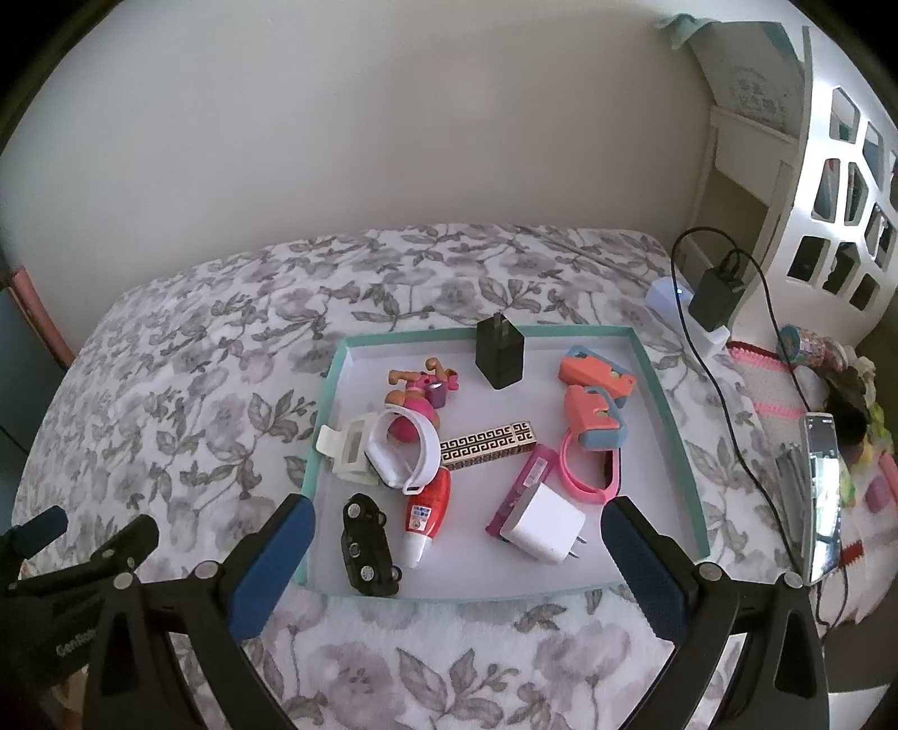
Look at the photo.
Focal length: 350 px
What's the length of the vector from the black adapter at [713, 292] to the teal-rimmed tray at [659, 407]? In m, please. About 0.15 m.
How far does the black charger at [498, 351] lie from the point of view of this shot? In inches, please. The camera is 11 in from the black charger at [498, 351].
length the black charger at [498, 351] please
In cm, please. It measures roughly 7 cm.
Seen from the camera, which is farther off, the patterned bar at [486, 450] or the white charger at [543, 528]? The patterned bar, by depth.
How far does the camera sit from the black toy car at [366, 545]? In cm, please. 20 cm, roughly.
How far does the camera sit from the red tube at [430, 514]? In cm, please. It's about 23 cm away.
